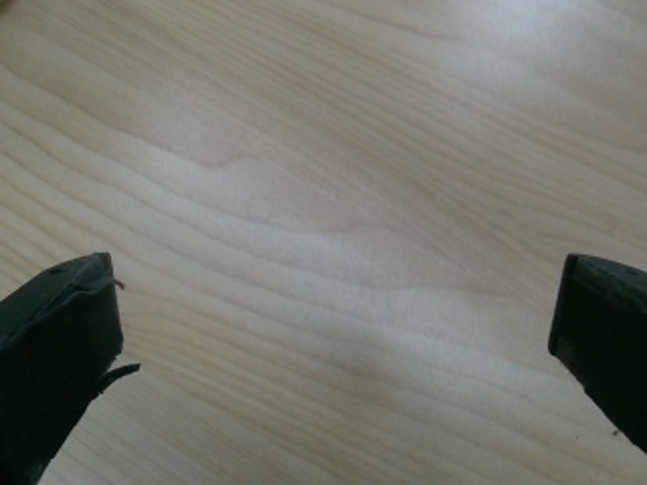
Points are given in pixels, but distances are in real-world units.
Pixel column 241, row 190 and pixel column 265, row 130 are 27 millimetres apart.
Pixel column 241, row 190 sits 163 millimetres from the camera.
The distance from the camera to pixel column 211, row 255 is 156 millimetres.
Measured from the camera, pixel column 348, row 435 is 147 millimetres away.
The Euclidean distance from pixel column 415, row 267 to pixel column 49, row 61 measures 163 millimetres.
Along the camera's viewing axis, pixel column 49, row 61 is 166 millimetres out.
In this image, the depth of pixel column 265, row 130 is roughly 171 millimetres.
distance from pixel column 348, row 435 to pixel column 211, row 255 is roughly 77 millimetres
